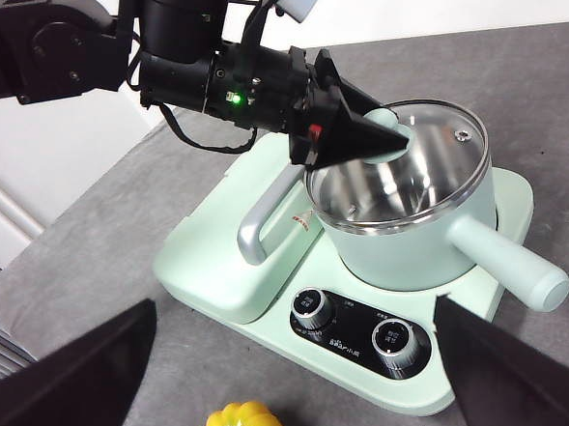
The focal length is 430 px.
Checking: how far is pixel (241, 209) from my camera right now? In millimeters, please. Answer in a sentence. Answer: The picture puts pixel (241, 209) at a depth of 507 mm.
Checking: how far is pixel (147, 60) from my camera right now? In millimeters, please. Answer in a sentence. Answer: Measured from the camera, pixel (147, 60) is 304 mm away.
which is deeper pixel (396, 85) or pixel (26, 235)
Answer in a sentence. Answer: When pixel (396, 85) and pixel (26, 235) are compared by camera distance, the farther is pixel (26, 235).
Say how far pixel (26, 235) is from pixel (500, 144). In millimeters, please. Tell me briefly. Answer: Straight-line distance, pixel (26, 235) to pixel (500, 144): 1446 mm.
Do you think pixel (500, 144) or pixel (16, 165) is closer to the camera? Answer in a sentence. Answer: Looking at pixel (500, 144) and pixel (16, 165), what sits nearer the lens is pixel (500, 144).
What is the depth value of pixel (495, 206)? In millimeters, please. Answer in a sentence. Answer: The scene depth at pixel (495, 206) is 372 mm.
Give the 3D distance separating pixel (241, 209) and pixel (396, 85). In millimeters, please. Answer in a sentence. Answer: distance from pixel (241, 209) to pixel (396, 85) is roughly 379 mm
